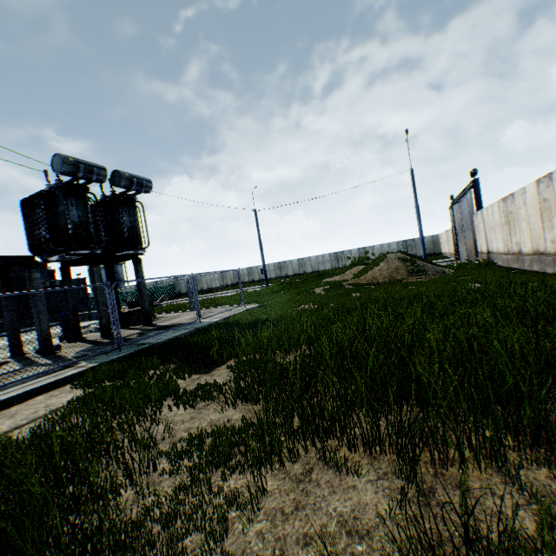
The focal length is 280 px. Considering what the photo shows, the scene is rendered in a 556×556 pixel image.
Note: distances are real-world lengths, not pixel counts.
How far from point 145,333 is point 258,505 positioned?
434 inches

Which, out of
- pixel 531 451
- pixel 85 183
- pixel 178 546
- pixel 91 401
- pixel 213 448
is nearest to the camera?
pixel 178 546

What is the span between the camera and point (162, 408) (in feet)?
14.6

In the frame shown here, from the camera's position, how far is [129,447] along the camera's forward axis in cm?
346

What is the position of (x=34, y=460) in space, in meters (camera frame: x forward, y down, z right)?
(2.93, 1.92, -2.57)

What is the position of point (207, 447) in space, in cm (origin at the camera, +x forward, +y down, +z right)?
(321, 196, -82)

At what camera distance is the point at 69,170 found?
1084 centimetres

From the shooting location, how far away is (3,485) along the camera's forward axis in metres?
2.62

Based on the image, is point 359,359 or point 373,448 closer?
point 373,448

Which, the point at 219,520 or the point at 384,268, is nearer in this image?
the point at 219,520

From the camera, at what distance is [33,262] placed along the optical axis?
32.7 feet

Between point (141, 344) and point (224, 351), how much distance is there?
4.55m

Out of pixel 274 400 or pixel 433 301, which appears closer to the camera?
pixel 274 400

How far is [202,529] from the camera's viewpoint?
1999mm

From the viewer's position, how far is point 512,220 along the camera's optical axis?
44.1 ft

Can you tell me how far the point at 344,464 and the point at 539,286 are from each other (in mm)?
8140

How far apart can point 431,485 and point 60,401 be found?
6.51 metres

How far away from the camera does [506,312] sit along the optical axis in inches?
206

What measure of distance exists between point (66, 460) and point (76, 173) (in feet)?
38.5

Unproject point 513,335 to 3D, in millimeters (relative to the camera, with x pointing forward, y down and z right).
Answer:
(3984, 828, 3380)

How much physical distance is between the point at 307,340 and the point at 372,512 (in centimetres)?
427

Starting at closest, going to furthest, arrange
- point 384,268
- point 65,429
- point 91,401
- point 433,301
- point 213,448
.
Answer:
1. point 213,448
2. point 65,429
3. point 91,401
4. point 433,301
5. point 384,268

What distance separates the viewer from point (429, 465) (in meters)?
2.43
